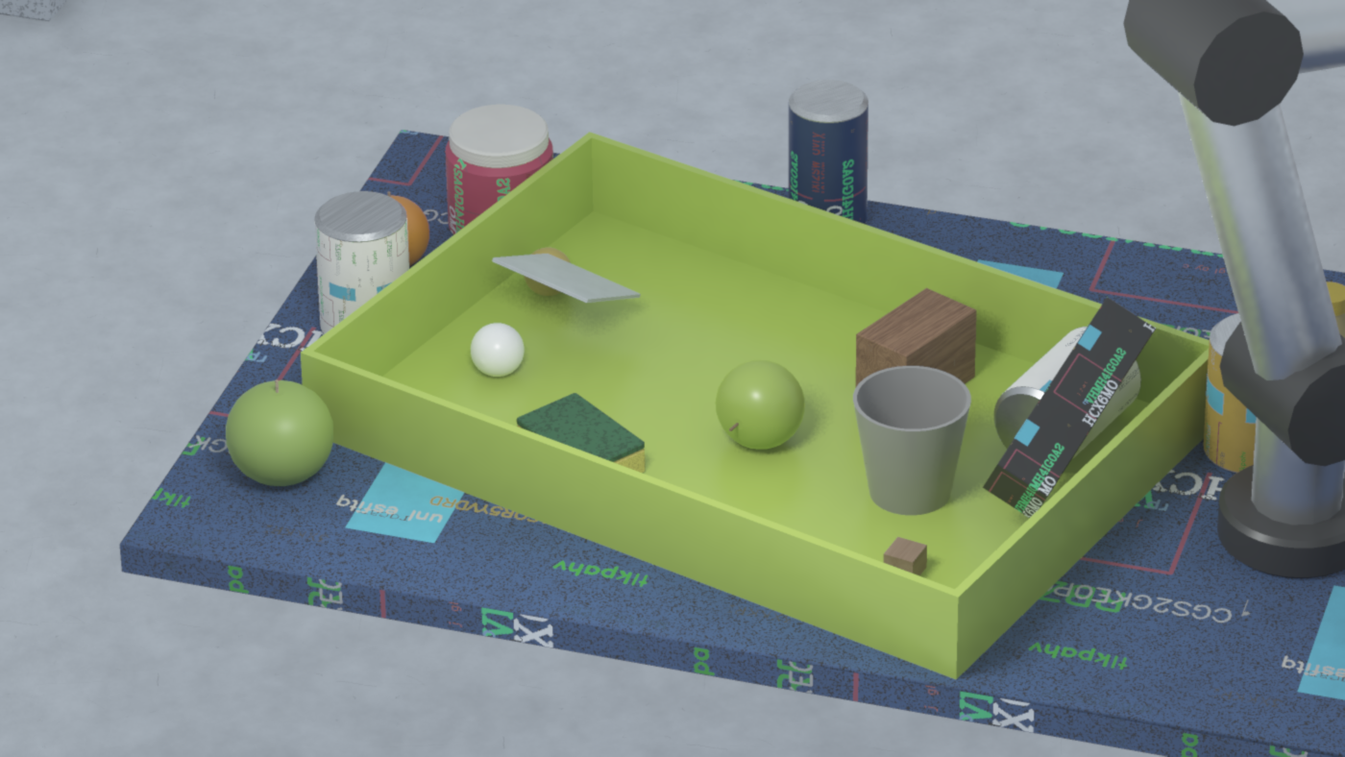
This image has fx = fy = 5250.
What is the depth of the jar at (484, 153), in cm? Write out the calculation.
Physical size ≈ 9.4 cm
Opposite edges: (447, 183), (536, 114)
Size in the image = √((536 - 447)² + (183 - 114)²) = 113 px
Depth = focal length · physical size / size in the image = 5250 · 9.4 / 113 = 436.7 cm
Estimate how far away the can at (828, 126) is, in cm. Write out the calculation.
Physical size ≈ 10.9 cm
Opposite edges: (827, 212), (829, 80)
Size in the image = √((829 - 827)² + (212 - 80)²) = 132 px
Depth = focal length · physical size / size in the image = 5250 · 10.9 / 132 = 433.5 cm
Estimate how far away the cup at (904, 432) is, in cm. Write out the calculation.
Physical size ≈ 11.5 cm
Opposite edges: (887, 510), (919, 366)
Size in the image = √((919 - 887)² + (510 - 366)²) = 148 px
Depth = focal length · physical size / size in the image = 5250 · 11.5 / 148 = 407.9 cm
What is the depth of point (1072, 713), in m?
3.843
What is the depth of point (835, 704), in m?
5.264
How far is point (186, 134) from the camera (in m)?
6.205
